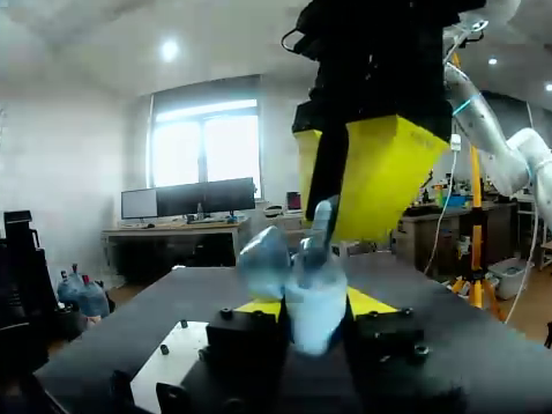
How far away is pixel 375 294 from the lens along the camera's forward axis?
0.418 m

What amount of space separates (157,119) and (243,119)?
49.47 inches

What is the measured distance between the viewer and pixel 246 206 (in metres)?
2.507

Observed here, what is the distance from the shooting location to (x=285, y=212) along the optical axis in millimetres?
2399

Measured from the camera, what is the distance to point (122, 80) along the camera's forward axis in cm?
234.1

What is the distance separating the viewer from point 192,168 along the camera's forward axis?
2942 mm

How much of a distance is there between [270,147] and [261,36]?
1.282 meters

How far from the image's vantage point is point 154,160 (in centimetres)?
296.5

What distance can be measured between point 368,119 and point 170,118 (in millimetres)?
3439

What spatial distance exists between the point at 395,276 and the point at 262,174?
241.6 centimetres

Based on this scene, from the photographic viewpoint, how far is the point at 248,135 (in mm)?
2882

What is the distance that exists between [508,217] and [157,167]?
3953mm

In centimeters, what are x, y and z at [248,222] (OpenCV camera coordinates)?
(-28.3, 16.1, 251.3)

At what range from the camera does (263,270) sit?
0.097 m

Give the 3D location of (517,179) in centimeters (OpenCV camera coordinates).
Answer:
(55.6, -5.8, 35.1)

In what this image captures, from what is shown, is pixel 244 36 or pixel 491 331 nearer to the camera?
pixel 491 331

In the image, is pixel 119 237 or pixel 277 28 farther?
pixel 119 237

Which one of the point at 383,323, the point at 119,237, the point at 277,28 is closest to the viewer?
the point at 383,323

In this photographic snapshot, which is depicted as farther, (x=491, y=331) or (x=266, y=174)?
(x=266, y=174)

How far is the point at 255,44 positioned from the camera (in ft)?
7.150

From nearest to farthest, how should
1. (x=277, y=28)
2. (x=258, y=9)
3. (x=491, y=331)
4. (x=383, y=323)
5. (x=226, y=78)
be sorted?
(x=383, y=323)
(x=491, y=331)
(x=258, y=9)
(x=277, y=28)
(x=226, y=78)

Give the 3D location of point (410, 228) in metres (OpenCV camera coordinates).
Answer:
(0.870, 0.148, 1.410)

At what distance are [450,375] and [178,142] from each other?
10.865ft
